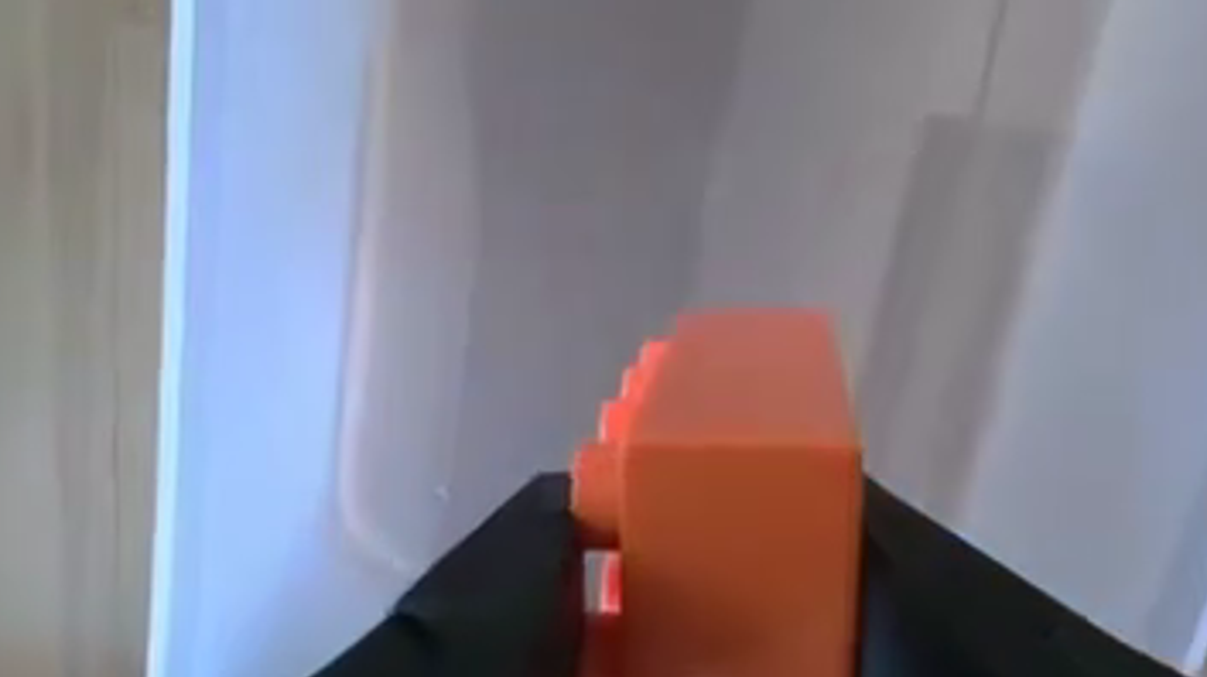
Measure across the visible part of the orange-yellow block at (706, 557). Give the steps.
True size: about 1.8 cm
Endpoints: (620, 557), (856, 557)
Apparent size = 856 - 620 = 236 px
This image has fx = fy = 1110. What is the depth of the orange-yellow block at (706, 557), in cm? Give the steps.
Depth = focal length * true size / apparent size = 1110 * 1.8 / 236 = 8.5 cm
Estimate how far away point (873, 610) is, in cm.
8.2
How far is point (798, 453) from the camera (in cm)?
8.3
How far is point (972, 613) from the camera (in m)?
0.075
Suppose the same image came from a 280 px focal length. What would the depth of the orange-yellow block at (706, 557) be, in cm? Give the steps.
Depth = focal length * true size / apparent size = 280 * 1.8 / 236 = 2.1 cm
